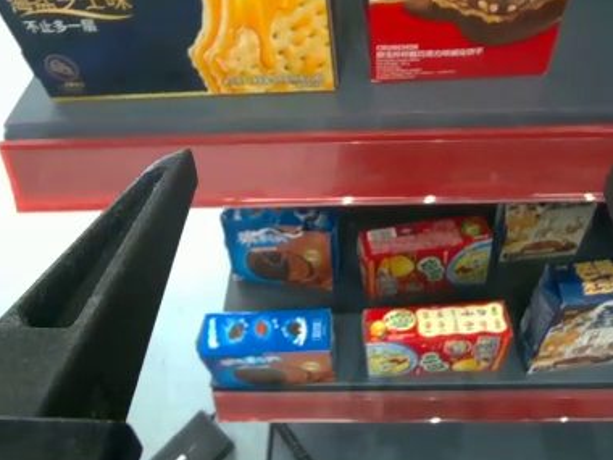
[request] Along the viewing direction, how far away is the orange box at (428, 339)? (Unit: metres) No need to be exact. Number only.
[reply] 0.53
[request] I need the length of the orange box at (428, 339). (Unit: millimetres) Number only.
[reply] 143
